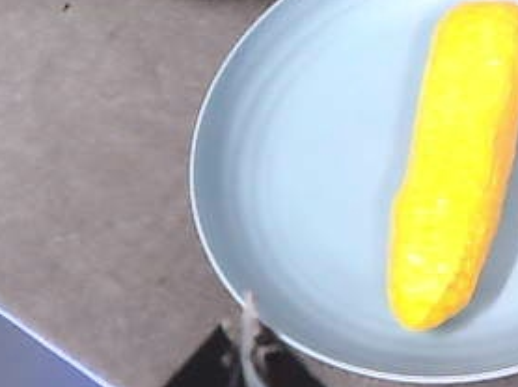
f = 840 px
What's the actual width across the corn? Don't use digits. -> Thirty-five millimetres
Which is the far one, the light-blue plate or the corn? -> The light-blue plate
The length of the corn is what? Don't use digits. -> One hundred twenty-seven millimetres
